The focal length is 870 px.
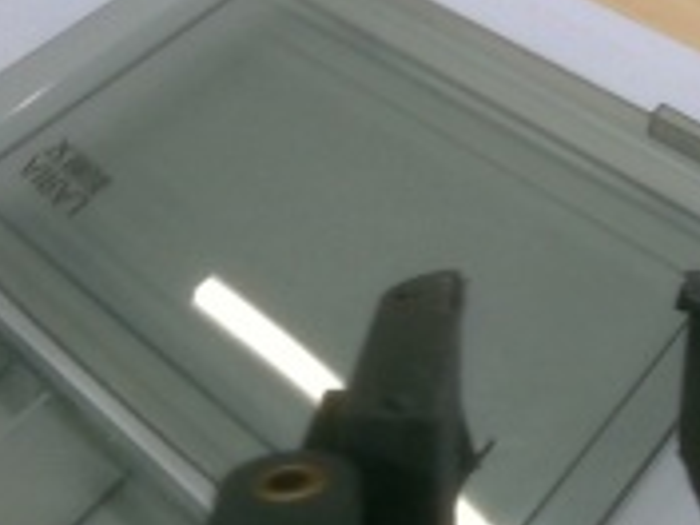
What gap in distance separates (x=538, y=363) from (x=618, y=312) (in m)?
0.026

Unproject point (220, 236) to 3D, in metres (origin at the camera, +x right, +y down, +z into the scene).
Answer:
(-0.035, -0.007, 0.252)

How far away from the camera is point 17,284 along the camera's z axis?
25.5cm

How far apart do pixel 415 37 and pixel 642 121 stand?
3.16 inches

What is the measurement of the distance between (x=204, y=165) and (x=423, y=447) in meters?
0.206

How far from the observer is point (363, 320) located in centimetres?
22.8

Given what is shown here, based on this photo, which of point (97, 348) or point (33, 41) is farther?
point (33, 41)

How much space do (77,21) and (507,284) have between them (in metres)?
0.183

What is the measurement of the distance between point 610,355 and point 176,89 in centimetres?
16.3

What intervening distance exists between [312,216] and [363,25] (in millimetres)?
79

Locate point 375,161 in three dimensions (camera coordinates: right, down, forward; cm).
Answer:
(0.9, -3.0, 25.8)

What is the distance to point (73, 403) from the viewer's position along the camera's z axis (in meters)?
0.182

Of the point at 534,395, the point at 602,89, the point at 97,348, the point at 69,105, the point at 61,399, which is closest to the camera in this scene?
the point at 61,399

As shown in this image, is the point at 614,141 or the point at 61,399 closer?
the point at 61,399

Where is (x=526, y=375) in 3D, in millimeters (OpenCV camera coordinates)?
(44, 28, 210)

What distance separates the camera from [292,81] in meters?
0.283

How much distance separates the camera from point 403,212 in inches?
9.66

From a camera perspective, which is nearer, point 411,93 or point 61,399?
point 61,399

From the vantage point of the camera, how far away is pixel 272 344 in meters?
0.229

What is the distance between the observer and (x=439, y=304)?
95mm

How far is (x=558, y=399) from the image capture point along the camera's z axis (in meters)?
0.205

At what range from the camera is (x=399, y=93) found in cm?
27.2

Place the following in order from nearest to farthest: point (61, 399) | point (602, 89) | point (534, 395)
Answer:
point (61, 399) < point (534, 395) < point (602, 89)
